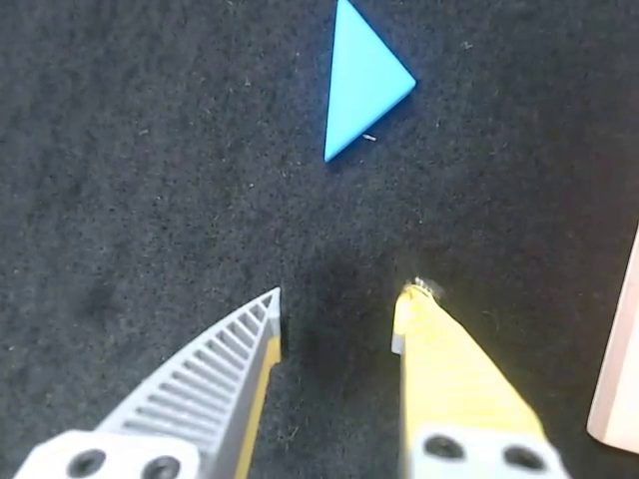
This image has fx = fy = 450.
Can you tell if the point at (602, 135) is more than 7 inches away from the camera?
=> no
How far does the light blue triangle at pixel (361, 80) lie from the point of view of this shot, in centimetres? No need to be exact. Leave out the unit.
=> 14
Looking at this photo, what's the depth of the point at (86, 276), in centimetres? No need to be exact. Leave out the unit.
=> 15
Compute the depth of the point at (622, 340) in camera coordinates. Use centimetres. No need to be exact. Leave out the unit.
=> 14
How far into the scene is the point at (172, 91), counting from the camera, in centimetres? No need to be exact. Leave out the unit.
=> 14
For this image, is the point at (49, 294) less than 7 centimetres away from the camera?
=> no
